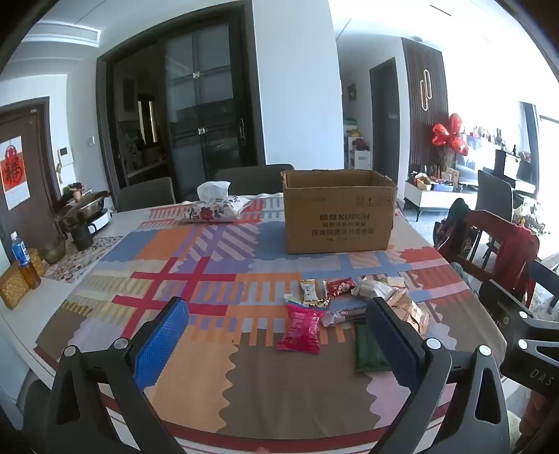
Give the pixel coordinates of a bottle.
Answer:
[22, 255]

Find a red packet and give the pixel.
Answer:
[301, 328]

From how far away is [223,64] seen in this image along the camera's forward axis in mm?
1242

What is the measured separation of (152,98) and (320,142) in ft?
11.30

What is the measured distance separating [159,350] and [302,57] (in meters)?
1.74

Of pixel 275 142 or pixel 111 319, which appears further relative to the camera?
pixel 275 142

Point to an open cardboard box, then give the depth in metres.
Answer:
(338,212), 0.406 metres

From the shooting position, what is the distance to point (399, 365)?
2.48 inches

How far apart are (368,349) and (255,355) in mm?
150

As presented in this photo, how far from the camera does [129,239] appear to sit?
606 mm

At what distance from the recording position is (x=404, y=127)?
2.12 m

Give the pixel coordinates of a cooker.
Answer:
(86,210)

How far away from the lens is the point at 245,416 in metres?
0.18

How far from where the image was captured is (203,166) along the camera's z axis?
1.67 metres

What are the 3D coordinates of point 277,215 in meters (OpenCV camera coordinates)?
(0.003, -0.067, 0.659)

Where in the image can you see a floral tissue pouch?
[218,206]

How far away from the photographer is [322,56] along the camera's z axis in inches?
44.39

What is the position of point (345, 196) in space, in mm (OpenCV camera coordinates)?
(130, -77, 388)

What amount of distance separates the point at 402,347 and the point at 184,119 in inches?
75.03

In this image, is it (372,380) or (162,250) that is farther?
(162,250)

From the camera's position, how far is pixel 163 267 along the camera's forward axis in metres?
0.45

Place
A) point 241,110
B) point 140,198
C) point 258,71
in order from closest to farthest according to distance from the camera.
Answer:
point 140,198 < point 258,71 < point 241,110
